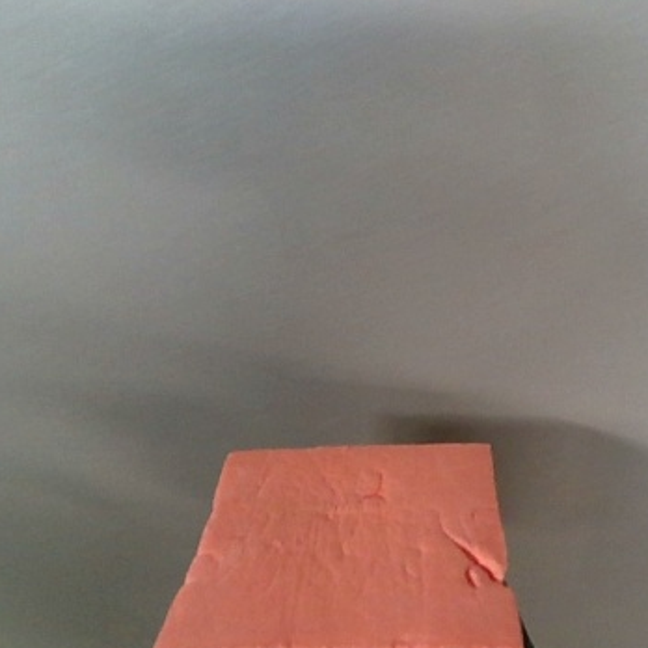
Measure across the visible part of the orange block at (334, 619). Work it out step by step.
Actual span ~ 5.7 cm
Edges: (166, 622), (516, 617)
Apparent span = sqrt((516 - 166)**2 + (622 - 617)**2) = 350 px
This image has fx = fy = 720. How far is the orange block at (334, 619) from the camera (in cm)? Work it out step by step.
Depth = focal length * actual span / apparent span = 720 * 5.7 / 350 = 11.7 cm
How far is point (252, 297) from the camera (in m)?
0.206
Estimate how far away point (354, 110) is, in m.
0.182
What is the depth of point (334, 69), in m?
0.179
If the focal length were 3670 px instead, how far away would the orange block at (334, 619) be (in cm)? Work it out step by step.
Depth = focal length * actual span / apparent span = 3670 * 5.7 / 350 = 59.8 cm
